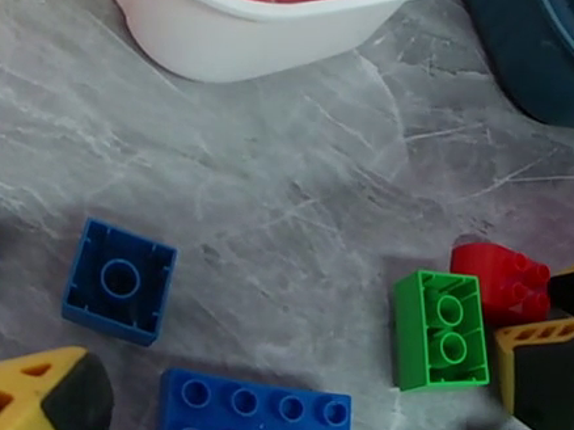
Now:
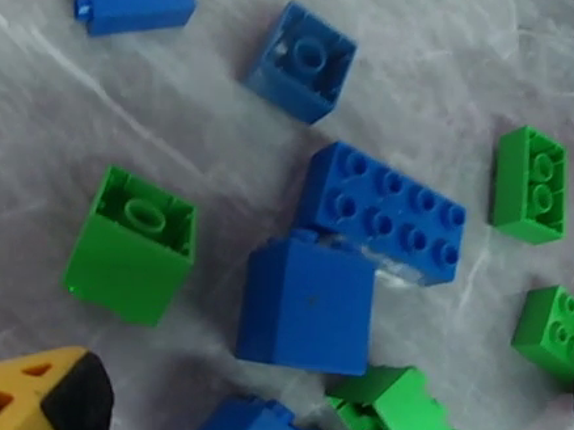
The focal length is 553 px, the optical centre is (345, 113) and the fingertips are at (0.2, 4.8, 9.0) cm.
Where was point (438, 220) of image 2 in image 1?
[314, 421]
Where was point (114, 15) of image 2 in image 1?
out of view
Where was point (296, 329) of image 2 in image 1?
out of view
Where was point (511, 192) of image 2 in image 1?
[413, 350]
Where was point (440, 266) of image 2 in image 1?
out of view
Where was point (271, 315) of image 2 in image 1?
out of view
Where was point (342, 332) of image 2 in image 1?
out of view
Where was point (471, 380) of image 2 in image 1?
out of view
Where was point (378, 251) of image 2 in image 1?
out of view
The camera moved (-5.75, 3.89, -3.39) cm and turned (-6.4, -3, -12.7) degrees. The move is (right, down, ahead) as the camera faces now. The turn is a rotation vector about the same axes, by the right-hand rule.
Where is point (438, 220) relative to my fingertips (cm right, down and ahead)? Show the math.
Match in image 1: (314, 421)
Lens distortion: too large to triangulate
Depth: about 20.7 cm
Right of the camera: about 3.6 cm
Down from the camera: about 4.1 cm
Offset = (right, down, depth) - fingertips = (3.6, 4.1, 20.7) - (0.2, 4.8, 9.0) = (3.4, -0.7, 11.7) cm
Between the fingers? no
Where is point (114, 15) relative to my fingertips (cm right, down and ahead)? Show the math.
Match in image 1: out of view, so can't triangulate
Depth: about 16.9 cm
Right of the camera: about -7.7 cm
Down from the camera: about -3.3 cm
Offset = (right, down, depth) - fingertips = (-7.7, -3.3, 16.9) - (0.2, 4.8, 9.0) = (-7.9, -8.1, 7.9) cm
Between the fingers? no
